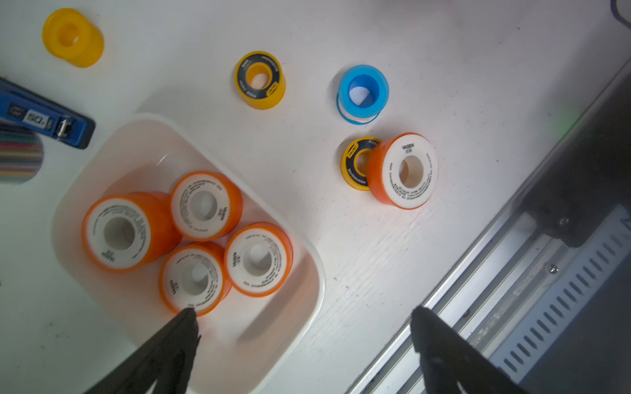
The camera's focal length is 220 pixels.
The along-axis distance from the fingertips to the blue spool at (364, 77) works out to 0.21 m.
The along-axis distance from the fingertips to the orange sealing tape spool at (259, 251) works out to 0.14 m.
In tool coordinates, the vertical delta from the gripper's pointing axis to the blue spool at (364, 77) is 0.09 m up.
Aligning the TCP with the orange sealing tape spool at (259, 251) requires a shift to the left.
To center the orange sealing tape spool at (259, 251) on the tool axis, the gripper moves 0.06 m left and 0.08 m down.
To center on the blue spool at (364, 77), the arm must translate right.
